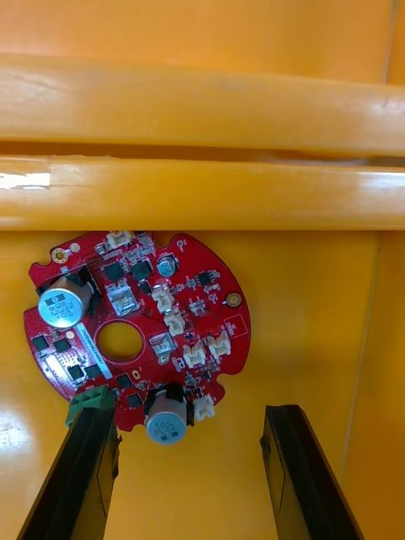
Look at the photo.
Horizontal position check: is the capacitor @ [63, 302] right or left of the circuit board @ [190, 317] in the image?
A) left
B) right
A)
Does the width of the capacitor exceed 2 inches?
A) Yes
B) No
B)
